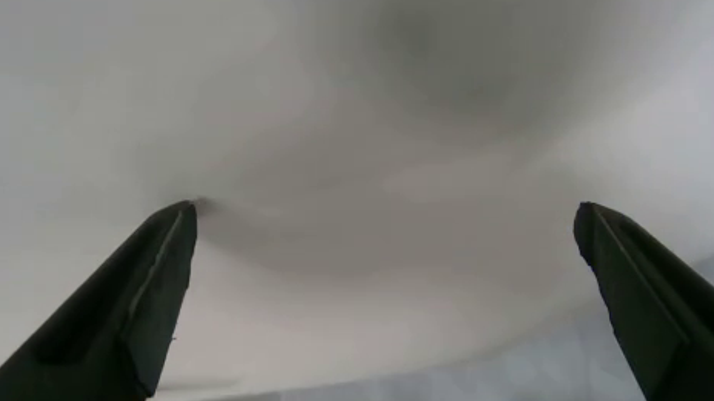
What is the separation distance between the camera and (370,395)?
85.9 cm

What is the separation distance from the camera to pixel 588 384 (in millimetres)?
655

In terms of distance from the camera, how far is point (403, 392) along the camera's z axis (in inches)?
32.37

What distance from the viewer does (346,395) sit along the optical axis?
2.897 ft
